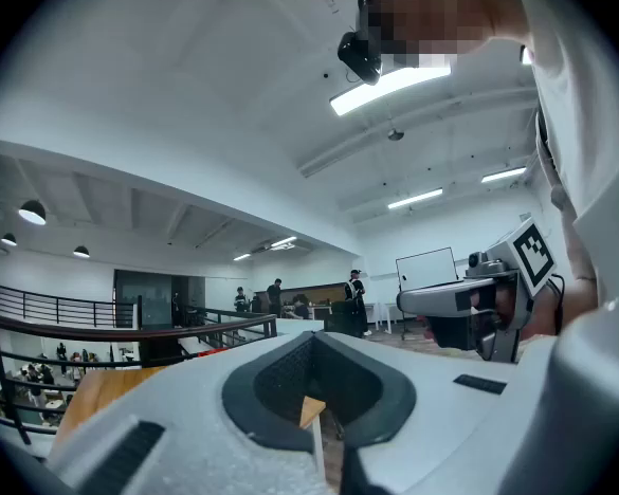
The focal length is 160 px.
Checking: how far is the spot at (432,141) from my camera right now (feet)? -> 7.6
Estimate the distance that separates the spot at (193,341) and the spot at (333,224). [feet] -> 16.1
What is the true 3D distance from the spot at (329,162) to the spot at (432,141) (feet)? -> 6.8
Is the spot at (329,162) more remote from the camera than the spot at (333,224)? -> No
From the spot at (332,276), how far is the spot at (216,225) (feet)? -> 14.4
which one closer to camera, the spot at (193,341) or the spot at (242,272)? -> spot at (193,341)
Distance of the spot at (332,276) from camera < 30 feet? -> Yes
